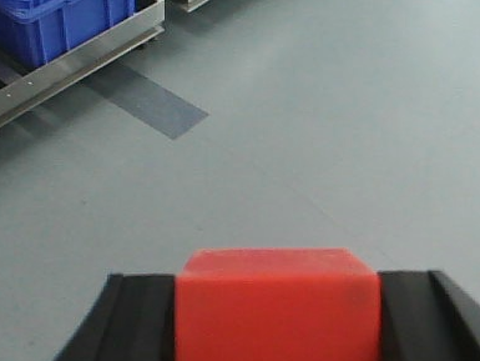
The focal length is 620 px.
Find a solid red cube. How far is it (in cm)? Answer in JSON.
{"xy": [277, 326], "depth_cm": 10.5}
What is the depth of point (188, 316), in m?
0.105
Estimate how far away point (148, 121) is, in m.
1.625
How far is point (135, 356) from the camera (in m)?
0.099
